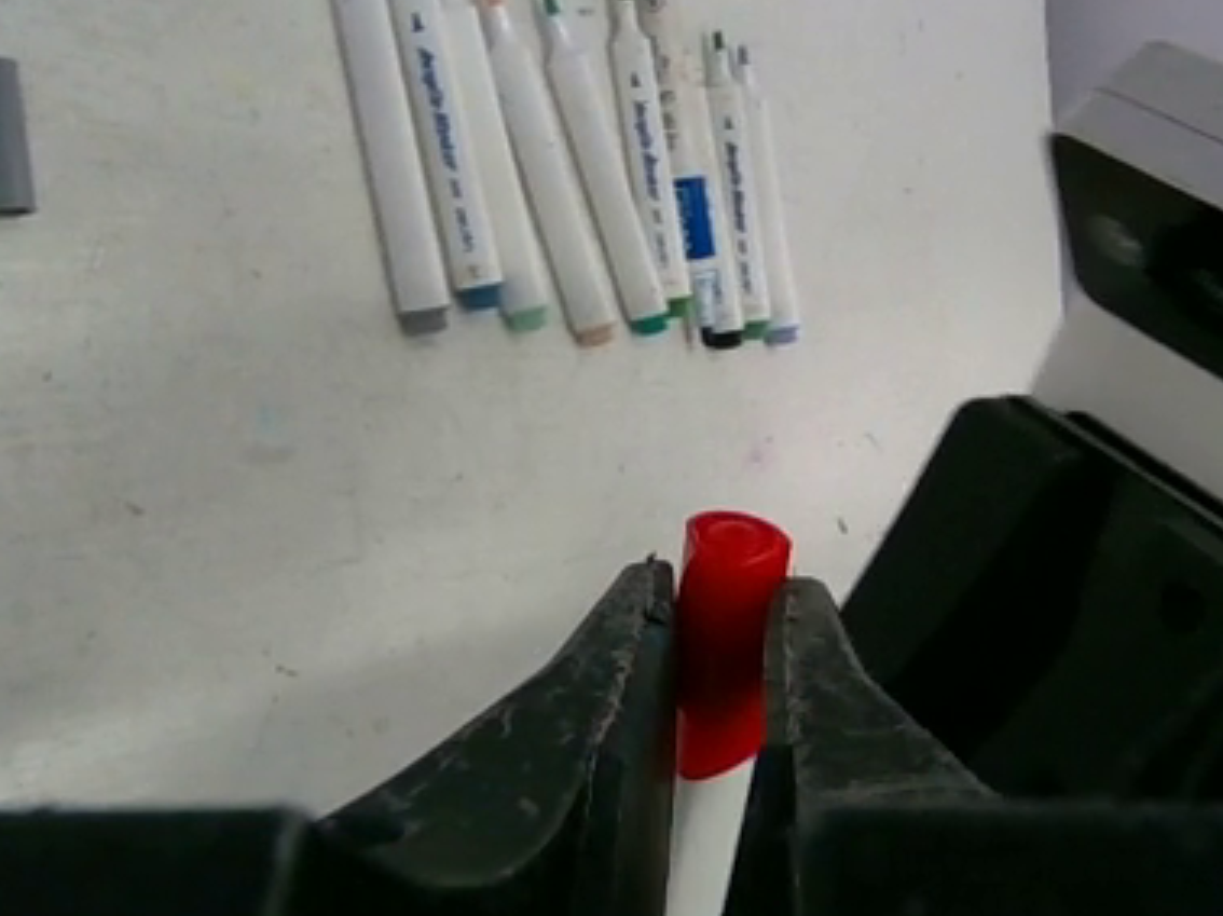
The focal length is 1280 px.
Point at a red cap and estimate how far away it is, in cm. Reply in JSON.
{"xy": [739, 558], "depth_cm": 13.5}
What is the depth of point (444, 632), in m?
0.36
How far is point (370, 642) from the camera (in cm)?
33.7
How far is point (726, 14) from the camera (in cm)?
47.6
